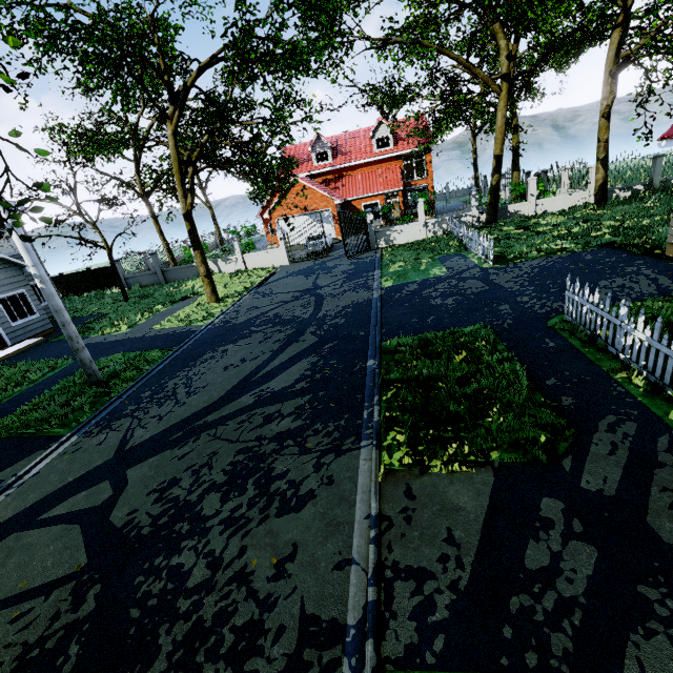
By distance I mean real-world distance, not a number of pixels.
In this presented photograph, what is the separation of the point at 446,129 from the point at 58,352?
24057mm

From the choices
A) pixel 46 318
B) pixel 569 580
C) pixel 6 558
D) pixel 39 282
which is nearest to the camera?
pixel 569 580

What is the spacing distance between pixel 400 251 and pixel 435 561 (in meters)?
18.1

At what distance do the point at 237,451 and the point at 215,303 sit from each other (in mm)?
11944

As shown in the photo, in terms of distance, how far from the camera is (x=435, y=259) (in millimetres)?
16594

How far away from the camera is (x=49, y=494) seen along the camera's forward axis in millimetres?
5988

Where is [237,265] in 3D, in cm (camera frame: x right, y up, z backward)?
(-725, 518, -2456)

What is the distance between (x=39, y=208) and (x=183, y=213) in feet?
36.3

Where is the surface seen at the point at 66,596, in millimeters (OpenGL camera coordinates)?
(-3328, -3212, -4152)

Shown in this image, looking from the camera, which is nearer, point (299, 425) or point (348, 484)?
point (348, 484)

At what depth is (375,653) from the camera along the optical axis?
3.06 meters

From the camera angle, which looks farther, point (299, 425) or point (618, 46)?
point (618, 46)

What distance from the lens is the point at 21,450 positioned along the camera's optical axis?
24.6 feet

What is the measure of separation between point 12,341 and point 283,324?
13.1 m

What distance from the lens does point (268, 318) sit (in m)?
13.1

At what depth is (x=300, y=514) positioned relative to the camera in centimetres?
461

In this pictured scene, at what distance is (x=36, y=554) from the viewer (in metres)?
4.84

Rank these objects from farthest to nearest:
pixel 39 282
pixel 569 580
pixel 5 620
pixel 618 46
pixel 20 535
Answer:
1. pixel 618 46
2. pixel 39 282
3. pixel 20 535
4. pixel 5 620
5. pixel 569 580

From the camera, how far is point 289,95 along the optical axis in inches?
651

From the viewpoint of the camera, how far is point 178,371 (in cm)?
998

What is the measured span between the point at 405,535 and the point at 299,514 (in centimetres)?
146

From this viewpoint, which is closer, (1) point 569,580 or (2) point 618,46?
(1) point 569,580

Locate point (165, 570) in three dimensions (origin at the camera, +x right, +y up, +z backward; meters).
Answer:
(-2.15, -2.94, -4.23)
